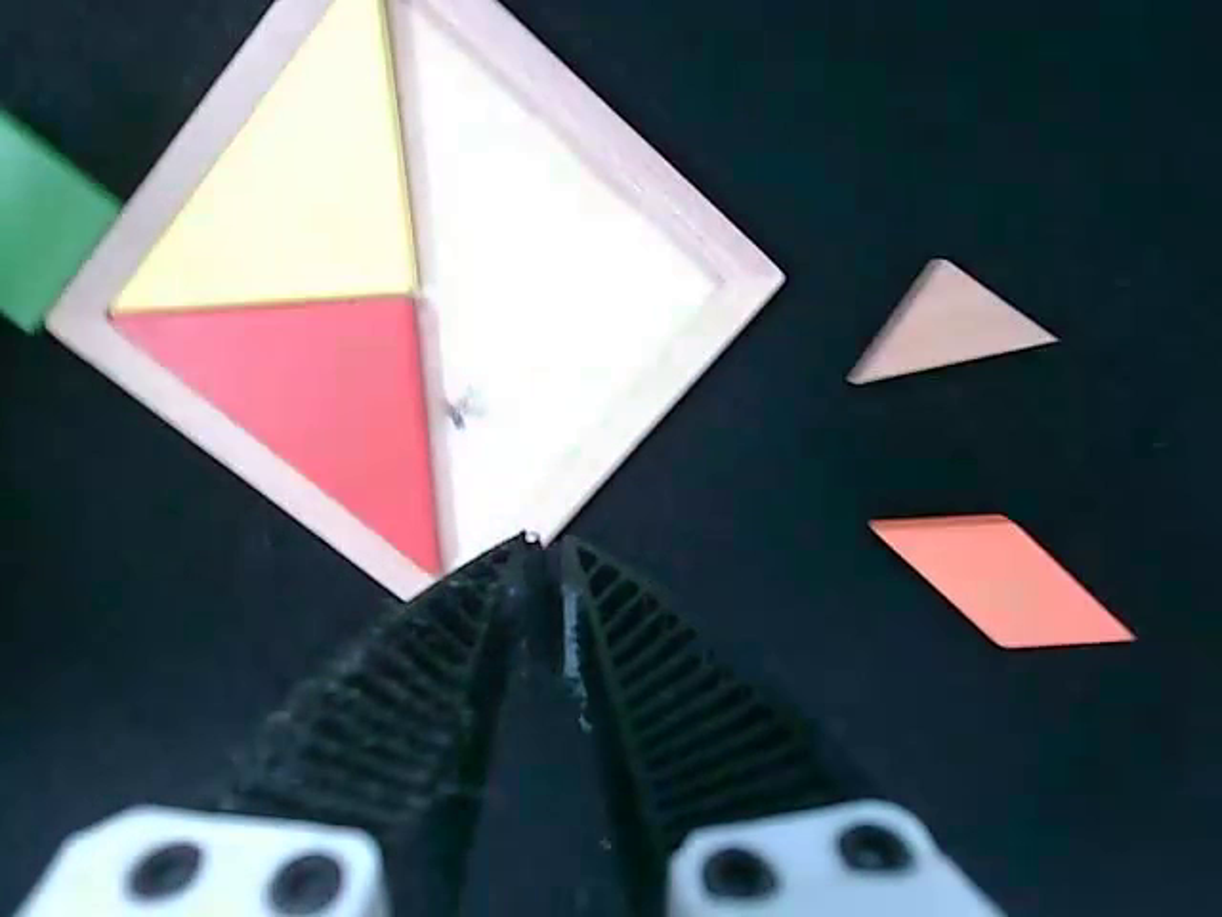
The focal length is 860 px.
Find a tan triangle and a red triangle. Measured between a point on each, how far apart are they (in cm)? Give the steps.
Tan triangle: at (946, 321), depth ≈ 21.3 cm
Red triangle: at (316, 402), depth ≈ 21.5 cm
Gap across the image ≈ 15.6 cm
Depth gap = 21.5 - 21.3 = 0.2 cm
Straight-line distance = √(gap across the image² + depth gap²) = √(15.6² + 0.2²) = 15.6 cm
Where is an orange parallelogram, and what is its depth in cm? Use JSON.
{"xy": [997, 579], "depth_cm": 22.8}
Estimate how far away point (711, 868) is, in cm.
7.5
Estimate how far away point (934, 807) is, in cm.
25.1
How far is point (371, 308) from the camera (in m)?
0.210
